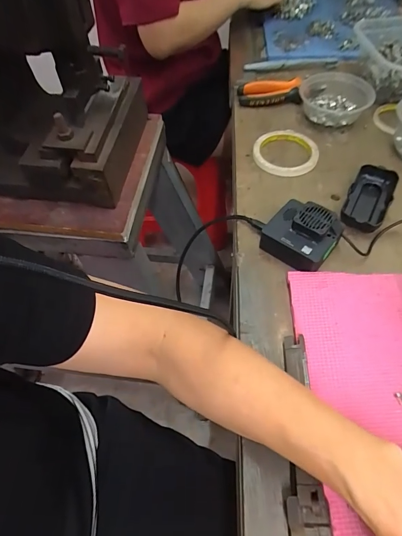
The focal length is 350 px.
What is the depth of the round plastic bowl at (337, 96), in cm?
58.3
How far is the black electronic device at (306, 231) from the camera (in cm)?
42.5
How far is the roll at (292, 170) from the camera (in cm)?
54.0
